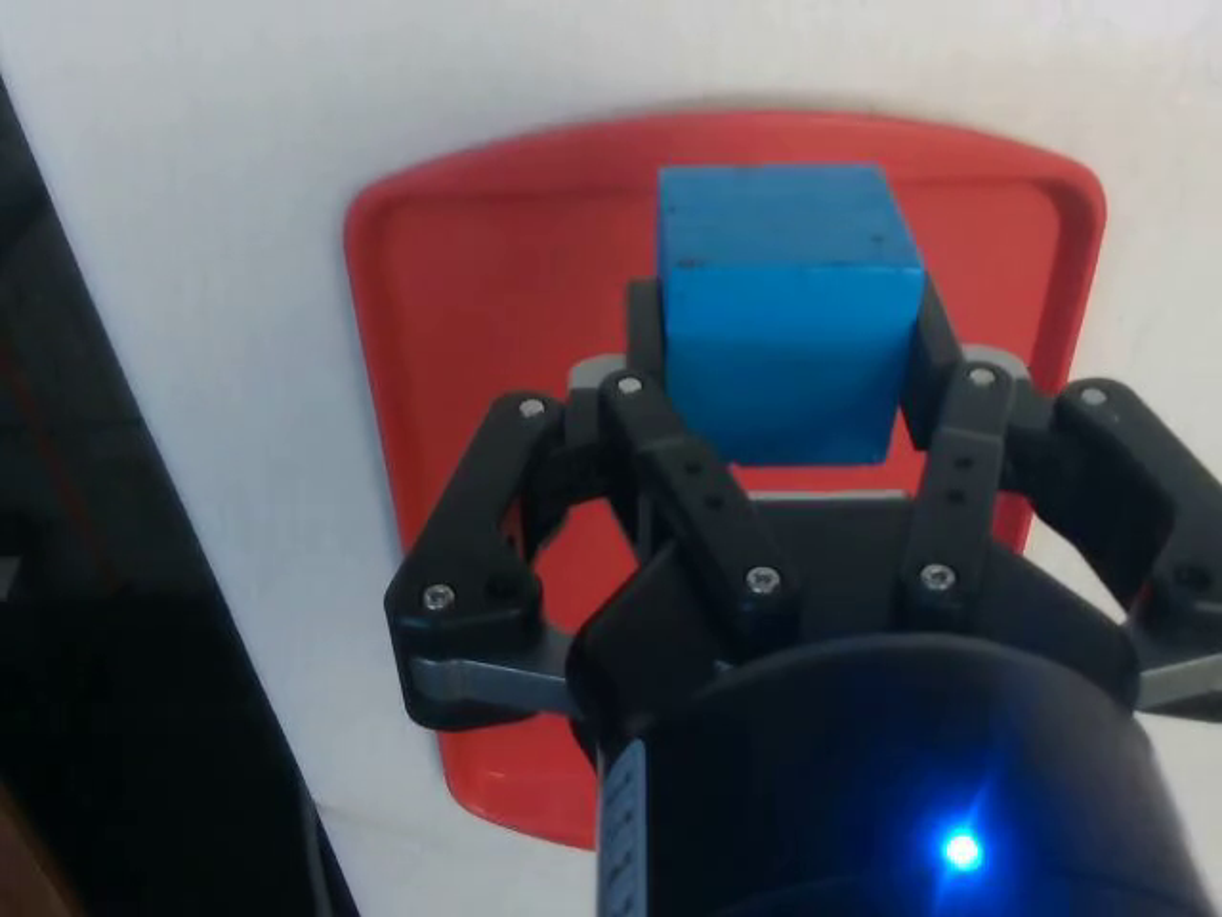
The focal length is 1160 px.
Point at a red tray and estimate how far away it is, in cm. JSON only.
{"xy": [411, 383], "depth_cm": 44.8}
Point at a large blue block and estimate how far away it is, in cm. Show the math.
Pixel: (783, 304)
Edge pixels: (663, 316), (917, 316)
Span in the image = 917 - 663 = 254 px
Real span: about 4.3 cm
Distance = focal length * real span / span in the image = 1160 * 4.3 / 254 = 19.6 cm
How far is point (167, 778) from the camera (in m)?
1.539
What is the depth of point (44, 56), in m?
0.377
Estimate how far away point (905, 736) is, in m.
0.111
